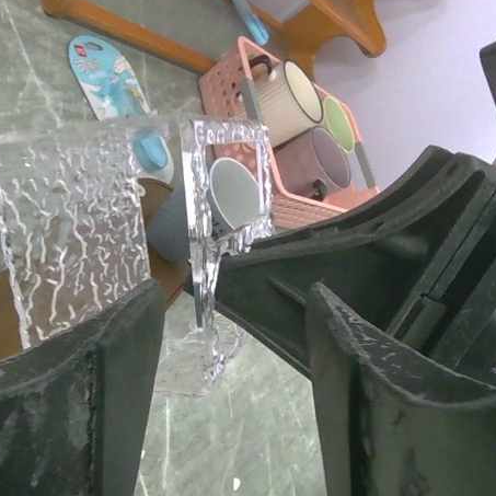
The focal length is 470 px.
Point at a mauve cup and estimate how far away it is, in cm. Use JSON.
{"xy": [313, 166], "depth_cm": 58.5}
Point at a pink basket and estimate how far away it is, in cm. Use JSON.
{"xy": [300, 211], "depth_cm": 56.3}
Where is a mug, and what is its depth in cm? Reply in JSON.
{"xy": [229, 179], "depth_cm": 38.3}
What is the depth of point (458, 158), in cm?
16.4
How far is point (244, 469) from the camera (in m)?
0.424
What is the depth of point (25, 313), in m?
0.185
